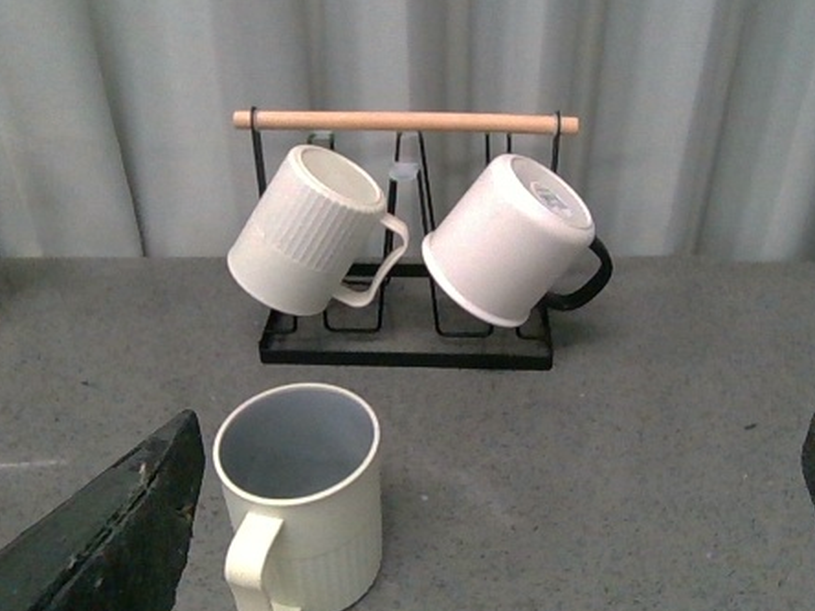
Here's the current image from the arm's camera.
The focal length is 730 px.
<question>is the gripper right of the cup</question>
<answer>Yep</answer>
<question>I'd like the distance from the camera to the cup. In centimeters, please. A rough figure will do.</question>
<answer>Estimated at 33 centimetres.</answer>
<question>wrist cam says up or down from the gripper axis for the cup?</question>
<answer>Head down to aim at the cup.</answer>
